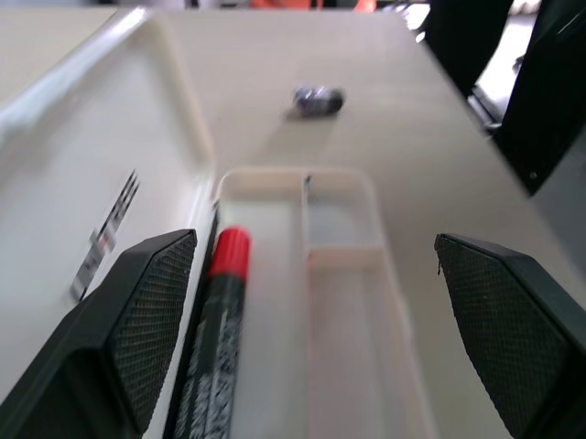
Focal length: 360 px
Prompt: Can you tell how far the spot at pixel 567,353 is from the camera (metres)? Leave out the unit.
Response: 0.058

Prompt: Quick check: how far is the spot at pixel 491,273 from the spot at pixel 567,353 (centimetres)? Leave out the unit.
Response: 2.1

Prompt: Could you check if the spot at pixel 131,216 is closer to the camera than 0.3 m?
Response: Yes.

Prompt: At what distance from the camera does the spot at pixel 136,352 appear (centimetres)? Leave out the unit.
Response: 6.5

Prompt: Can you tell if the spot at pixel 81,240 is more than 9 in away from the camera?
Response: No.

